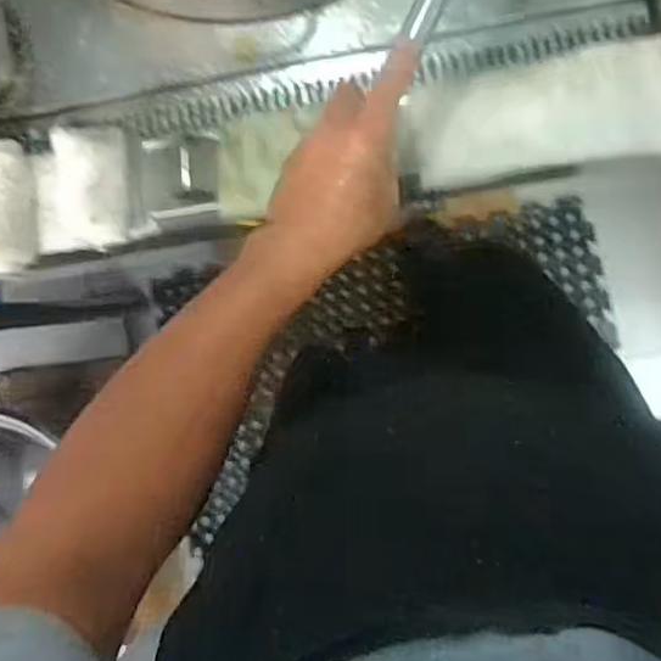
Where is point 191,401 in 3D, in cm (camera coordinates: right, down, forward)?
(-7.8, 3.5, 40.5)

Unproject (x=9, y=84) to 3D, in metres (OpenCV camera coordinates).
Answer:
(-0.350, -0.272, 0.730)

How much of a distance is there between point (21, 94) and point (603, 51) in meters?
0.599

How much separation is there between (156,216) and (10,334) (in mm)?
846

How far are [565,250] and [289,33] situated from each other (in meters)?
0.812

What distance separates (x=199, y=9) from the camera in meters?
0.675

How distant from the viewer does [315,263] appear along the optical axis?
0.450m

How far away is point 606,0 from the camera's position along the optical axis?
2.271 feet

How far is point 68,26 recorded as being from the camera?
721 millimetres

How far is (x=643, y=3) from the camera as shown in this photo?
2.229 feet

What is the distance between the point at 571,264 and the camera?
1.349m

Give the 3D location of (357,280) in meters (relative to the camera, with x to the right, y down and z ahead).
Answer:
(0.032, -0.071, 0.894)

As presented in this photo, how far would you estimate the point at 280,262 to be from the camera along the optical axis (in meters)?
0.441

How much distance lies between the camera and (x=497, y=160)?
0.634 metres

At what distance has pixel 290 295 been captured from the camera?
0.444 meters
